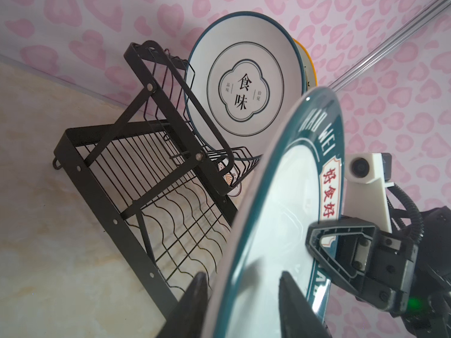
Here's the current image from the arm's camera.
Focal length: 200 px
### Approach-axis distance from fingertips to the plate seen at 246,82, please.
About 281 millimeters.

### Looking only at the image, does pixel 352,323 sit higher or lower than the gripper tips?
Pixel 352,323 is lower in the image.

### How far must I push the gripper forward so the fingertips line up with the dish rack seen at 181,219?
306 millimeters along the approach axis.

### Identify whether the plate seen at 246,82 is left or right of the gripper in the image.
It's right for the plate seen at 246,82.

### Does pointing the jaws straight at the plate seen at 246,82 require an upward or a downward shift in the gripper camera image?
Up, in the camera frame.

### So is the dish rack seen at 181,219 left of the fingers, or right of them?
Left!

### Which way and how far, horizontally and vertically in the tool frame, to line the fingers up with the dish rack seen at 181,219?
Shift 133 millimeters left and 220 millimeters down.

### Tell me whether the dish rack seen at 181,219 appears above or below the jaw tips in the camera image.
In the camera image, the dish rack seen at 181,219 is above the jaw tips.

